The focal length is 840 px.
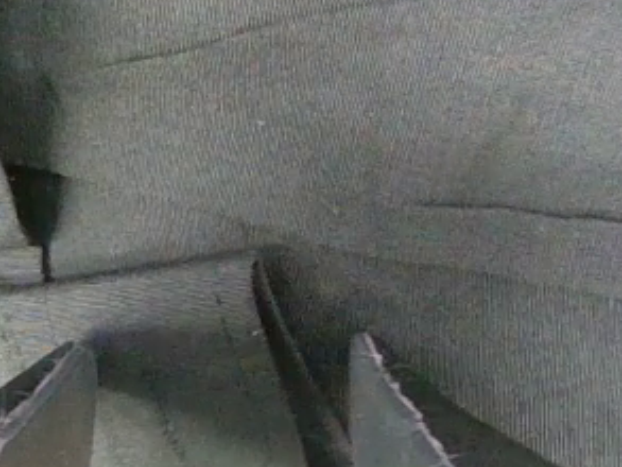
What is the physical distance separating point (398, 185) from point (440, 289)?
0.79 inches

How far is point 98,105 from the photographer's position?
0.137m

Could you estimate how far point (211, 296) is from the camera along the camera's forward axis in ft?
0.474

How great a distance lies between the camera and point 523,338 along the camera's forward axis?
14.0 centimetres

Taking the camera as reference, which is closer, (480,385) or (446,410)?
(446,410)

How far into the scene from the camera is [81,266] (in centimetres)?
15.3

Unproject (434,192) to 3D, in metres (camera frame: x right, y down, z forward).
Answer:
(0.019, -0.006, 0.132)

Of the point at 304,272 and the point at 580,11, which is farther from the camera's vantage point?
the point at 304,272

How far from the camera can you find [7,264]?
0.152 meters

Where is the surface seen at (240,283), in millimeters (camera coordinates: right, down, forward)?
(-12, 8, 142)

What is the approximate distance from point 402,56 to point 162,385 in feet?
0.247

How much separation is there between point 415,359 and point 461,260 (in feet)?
0.069

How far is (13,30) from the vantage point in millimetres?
132

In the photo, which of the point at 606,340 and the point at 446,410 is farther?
the point at 606,340

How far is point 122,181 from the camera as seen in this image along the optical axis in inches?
5.63

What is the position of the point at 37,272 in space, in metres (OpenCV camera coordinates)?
(-0.051, 0.007, 0.153)

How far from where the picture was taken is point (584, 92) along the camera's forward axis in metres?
0.121

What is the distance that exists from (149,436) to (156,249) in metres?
0.040

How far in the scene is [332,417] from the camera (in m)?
0.154

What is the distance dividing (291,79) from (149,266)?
44 millimetres

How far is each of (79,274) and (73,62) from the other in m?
0.041
